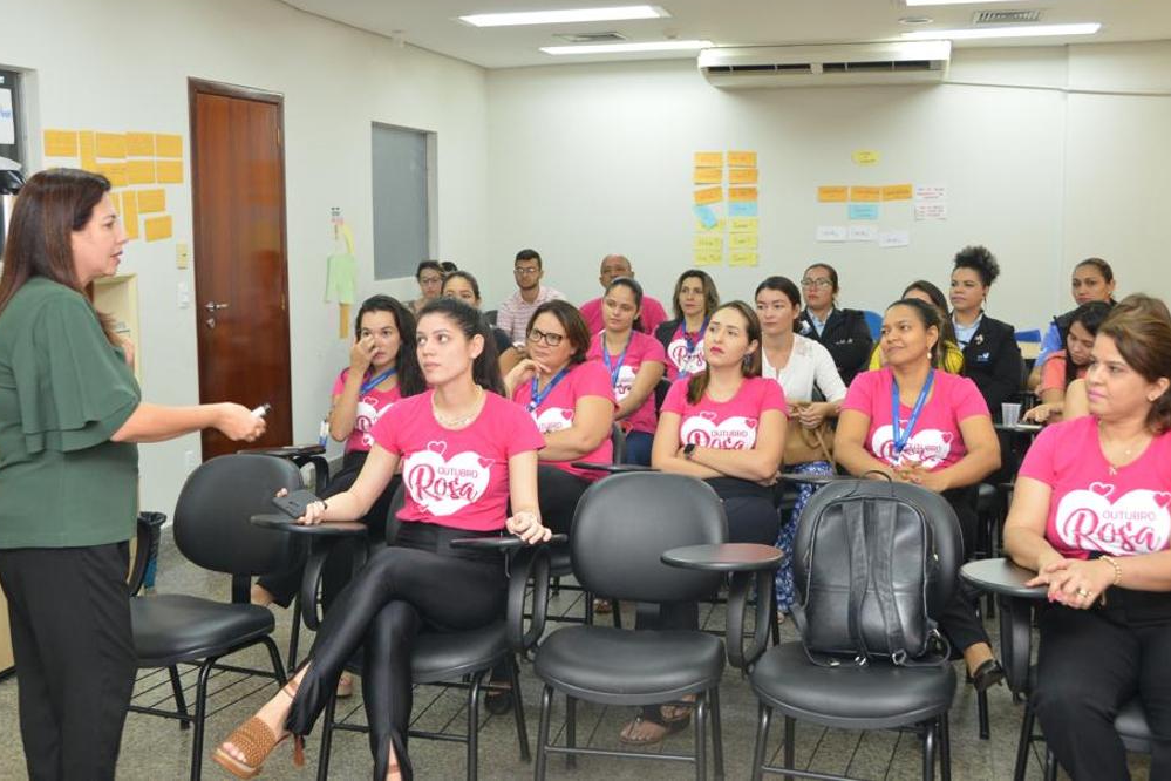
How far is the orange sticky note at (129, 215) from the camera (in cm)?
552.0
